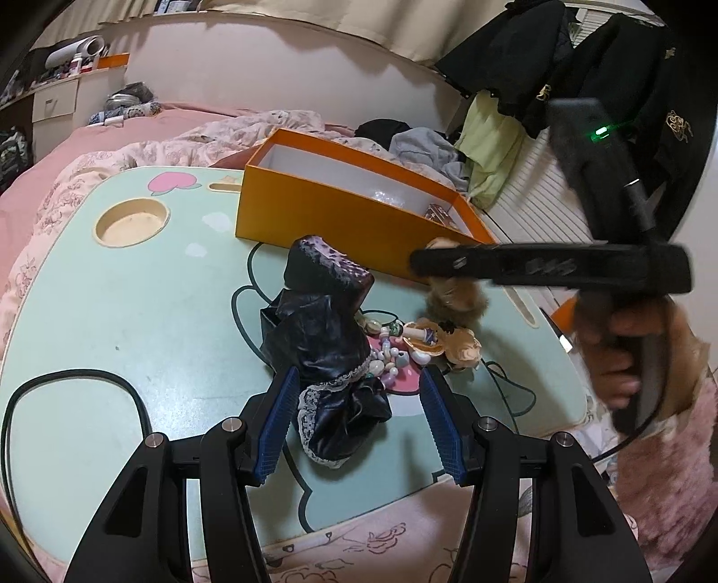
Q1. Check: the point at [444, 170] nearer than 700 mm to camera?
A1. Nope.

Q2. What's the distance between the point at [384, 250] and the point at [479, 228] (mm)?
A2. That's roughly 127 mm.

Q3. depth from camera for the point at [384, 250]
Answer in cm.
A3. Close to 24.4 cm.

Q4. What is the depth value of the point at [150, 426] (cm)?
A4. 10.3 cm, roughly.

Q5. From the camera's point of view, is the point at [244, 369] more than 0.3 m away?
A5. Nope.

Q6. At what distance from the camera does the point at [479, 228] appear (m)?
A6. Somewhere near 0.281 m.

